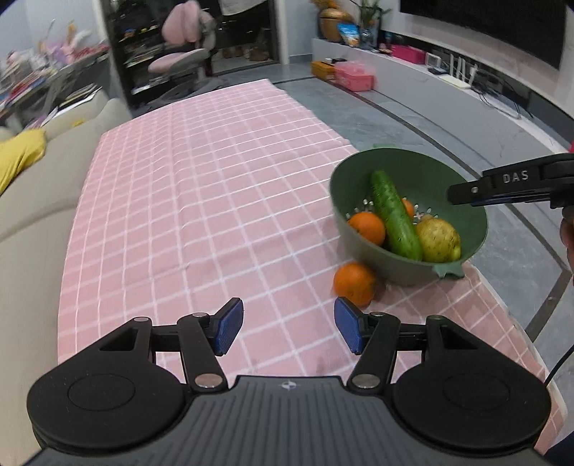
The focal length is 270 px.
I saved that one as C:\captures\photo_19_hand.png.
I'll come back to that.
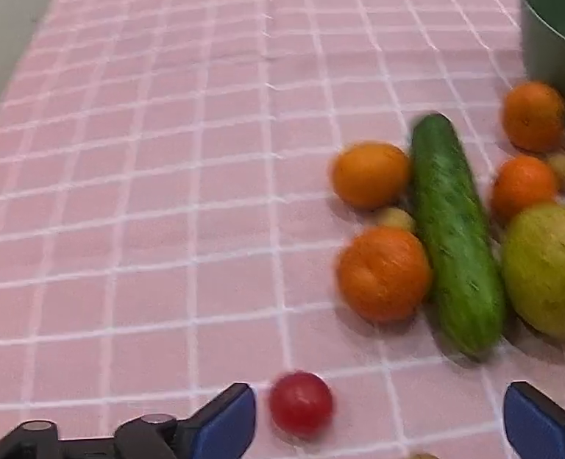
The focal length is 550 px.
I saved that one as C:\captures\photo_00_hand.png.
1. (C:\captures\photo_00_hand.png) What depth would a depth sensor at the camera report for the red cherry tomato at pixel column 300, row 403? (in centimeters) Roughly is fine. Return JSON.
{"value_cm": 22}
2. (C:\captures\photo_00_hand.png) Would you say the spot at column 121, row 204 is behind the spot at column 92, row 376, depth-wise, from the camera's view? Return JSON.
{"value": true}
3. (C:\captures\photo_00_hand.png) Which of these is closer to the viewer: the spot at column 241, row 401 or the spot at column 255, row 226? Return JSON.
{"value": "spot at column 241, row 401"}
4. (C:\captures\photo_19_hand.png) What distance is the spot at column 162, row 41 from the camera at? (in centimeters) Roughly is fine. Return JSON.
{"value_cm": 174}
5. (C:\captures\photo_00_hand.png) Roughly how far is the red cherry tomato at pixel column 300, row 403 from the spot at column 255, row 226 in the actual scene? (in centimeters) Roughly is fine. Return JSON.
{"value_cm": 12}
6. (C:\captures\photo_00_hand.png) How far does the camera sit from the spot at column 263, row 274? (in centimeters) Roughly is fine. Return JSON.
{"value_cm": 29}
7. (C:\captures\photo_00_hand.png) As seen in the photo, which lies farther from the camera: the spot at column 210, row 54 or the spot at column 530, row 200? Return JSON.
{"value": "spot at column 210, row 54"}
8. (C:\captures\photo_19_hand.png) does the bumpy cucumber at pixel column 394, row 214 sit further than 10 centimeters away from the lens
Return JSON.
{"value": true}
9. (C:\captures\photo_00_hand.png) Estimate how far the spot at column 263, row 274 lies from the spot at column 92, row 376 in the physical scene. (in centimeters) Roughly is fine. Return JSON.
{"value_cm": 11}
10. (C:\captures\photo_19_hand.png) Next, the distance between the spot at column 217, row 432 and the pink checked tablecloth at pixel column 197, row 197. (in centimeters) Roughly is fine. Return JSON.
{"value_cm": 41}
